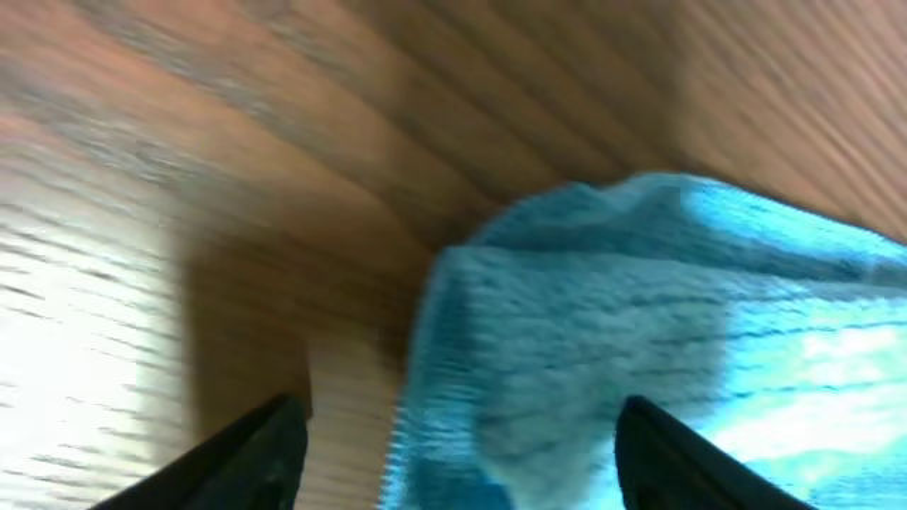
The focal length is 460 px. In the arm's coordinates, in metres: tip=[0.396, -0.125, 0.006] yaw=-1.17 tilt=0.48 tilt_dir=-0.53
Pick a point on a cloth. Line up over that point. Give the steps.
Cloth: at (666, 289)
Where the gripper would land: (430, 391)
Offset right in the picture ≈ 0.068 m
Offset up in the picture ≈ 0.019 m
Picture right, in the arm's axes = (cos(yaw), sin(yaw)) = (cos(-1.17), sin(-1.17)) = (0.390, -0.921)
Picture up, in the arm's axes = (-sin(yaw), cos(yaw)) = (0.921, 0.390)
Move = offset right × picture right + offset up × picture up = 0.068 × (0.390, -0.921) + 0.019 × (0.921, 0.390) = (0.044, -0.055) m
Goal = tip + move = (0.396, -0.125) + (0.044, -0.055) = (0.440, -0.180) m
Distance to move = √(0.044² + (-0.055)²) = 0.070 m
Lined up already (within 0.02 m)? 0.070 ≥ 0.02, so no
